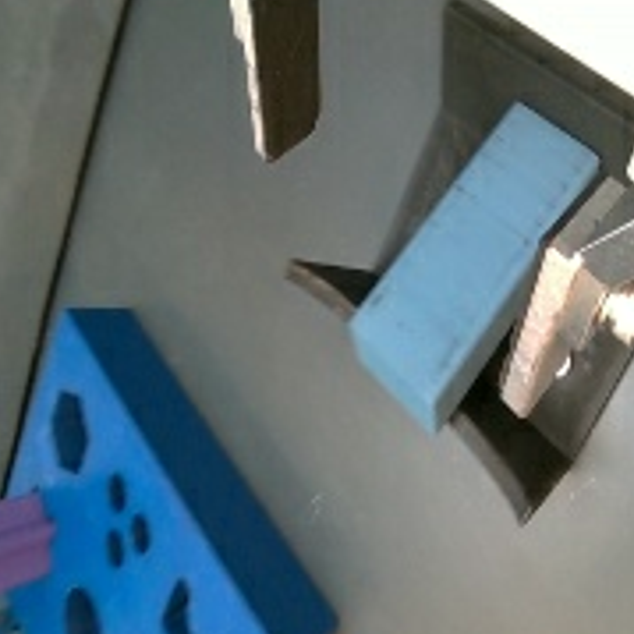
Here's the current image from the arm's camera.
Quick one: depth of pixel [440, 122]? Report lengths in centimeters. ~26.7 cm
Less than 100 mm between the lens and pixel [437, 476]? no
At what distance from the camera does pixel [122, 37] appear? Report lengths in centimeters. ~41.8 cm
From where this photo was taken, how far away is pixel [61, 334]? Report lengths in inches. ~14.8 in
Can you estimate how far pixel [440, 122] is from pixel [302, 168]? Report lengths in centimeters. ~8.8 cm
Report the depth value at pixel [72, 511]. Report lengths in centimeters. ~37.0 cm
